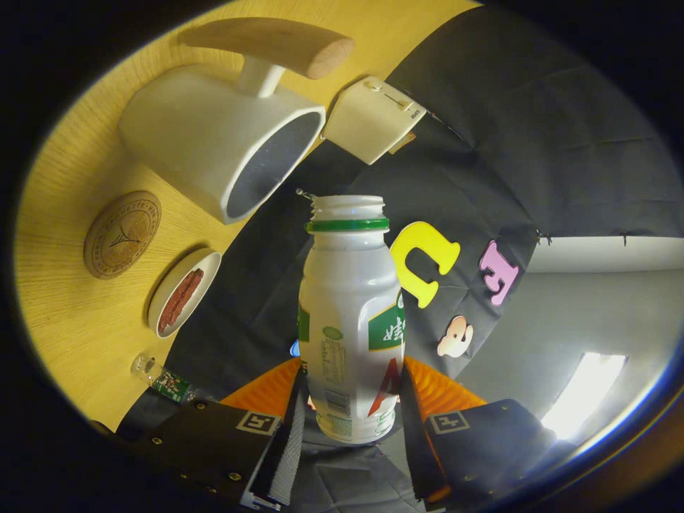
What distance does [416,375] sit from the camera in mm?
102

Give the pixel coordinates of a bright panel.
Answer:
(583,392)

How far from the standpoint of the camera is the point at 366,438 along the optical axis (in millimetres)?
105

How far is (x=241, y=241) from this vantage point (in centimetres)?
75.5

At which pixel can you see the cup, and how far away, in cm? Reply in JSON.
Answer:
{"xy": [226, 142], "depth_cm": 7.4}

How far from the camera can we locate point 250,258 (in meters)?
0.762

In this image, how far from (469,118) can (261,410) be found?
1290 mm

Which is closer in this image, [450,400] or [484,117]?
[450,400]

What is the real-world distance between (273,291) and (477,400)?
0.775m

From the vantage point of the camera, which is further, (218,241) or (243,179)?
(218,241)

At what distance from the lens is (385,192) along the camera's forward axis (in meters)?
0.905

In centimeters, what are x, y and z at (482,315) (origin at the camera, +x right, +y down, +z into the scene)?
(76.9, 36.6, 108.0)

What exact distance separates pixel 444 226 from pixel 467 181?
341mm

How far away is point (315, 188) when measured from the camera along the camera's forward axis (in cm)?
82.8

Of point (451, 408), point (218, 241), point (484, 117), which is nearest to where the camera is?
point (451, 408)

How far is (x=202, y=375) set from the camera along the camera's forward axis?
69.7 cm

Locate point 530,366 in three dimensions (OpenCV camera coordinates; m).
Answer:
(1.307, 0.876, 1.048)

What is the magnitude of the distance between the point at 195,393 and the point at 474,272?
1.231 metres

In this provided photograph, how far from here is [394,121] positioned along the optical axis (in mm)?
477

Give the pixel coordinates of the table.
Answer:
(73, 320)
